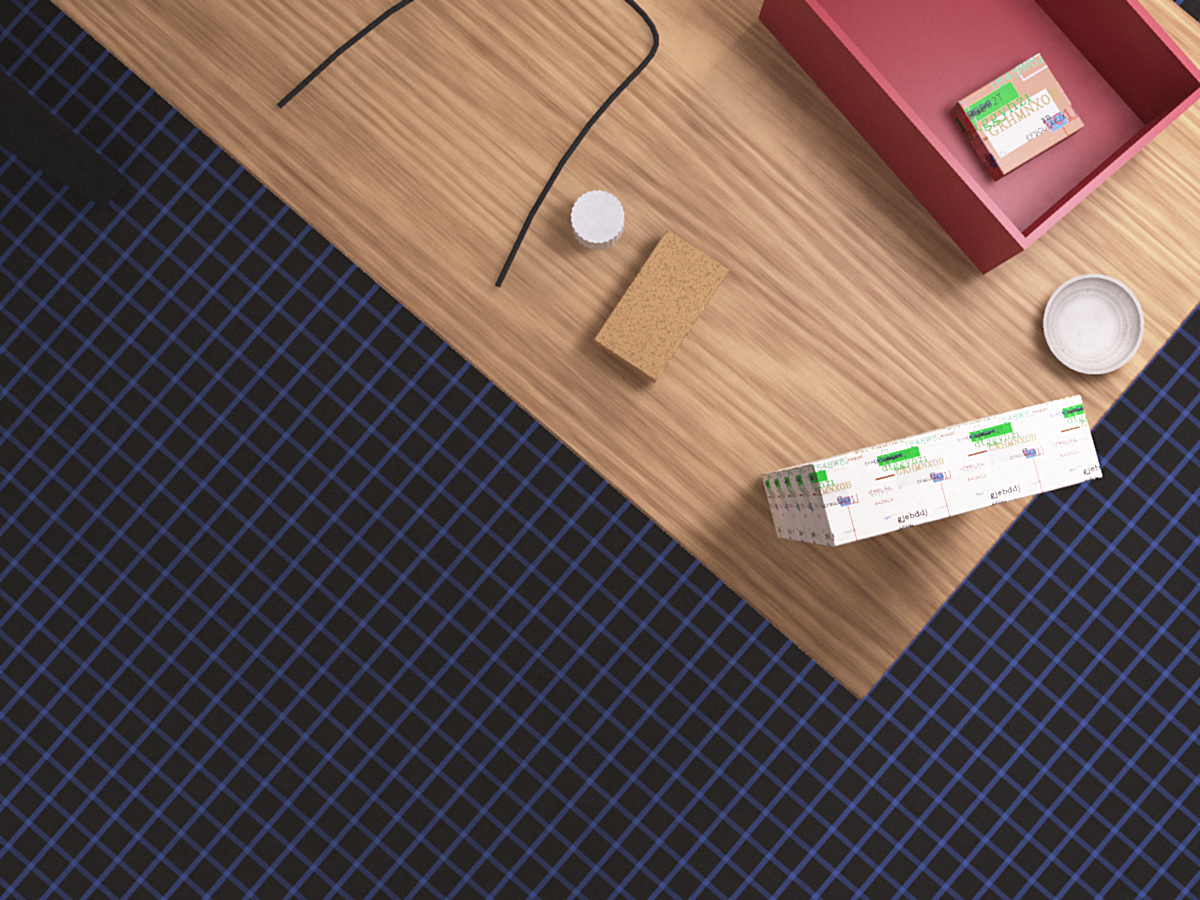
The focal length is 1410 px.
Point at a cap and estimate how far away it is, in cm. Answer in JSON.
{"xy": [597, 220], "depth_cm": 120.0}
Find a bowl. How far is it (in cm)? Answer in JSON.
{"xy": [1093, 324], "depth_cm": 122.4}
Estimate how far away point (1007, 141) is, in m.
1.203
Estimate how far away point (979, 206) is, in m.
1.124
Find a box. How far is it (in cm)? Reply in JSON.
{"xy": [660, 306], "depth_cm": 120.2}
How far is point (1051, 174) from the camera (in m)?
1.231
